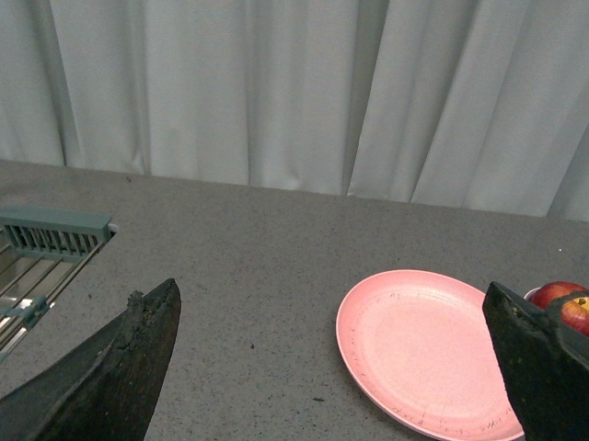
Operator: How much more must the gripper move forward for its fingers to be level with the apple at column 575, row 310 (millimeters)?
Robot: 224mm.
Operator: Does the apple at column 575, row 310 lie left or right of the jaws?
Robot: Right.
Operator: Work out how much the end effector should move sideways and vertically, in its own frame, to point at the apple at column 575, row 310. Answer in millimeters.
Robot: 304mm to the right, 215mm down.
